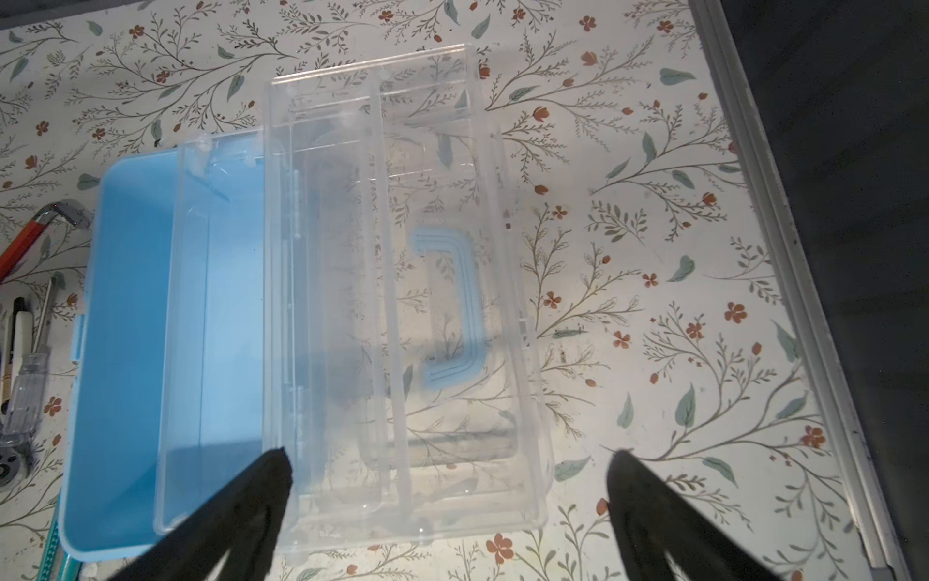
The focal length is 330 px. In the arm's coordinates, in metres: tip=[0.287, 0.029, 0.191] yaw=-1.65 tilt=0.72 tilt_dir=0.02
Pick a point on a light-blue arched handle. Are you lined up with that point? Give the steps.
Light-blue arched handle: pixel (433, 238)
Spot straight below the gripper: (464, 406)
Gap right in the image ≈ -0.025 m
Gap up in the image ≈ 0.137 m
Image right, in the arm's axes = (cos(yaw), sin(yaw)) = (cos(-1.65), sin(-1.65)) = (-0.079, -0.997)
Image up, in the arm's axes = (-sin(yaw), cos(yaw)) = (0.997, -0.079)
Move = gap right × image right + gap up × image up = -0.025 × (-0.079, -0.997) + 0.137 × (0.997, -0.079) = (0.139, 0.014) m
New position = tip + move = (0.287, 0.029) + (0.139, 0.014) = (0.426, 0.043) m
Distance to move = √(0.139² + 0.014²) = 0.140 m
Lined up (within 0.02 m)? 0.140 ≥ 0.02, so no
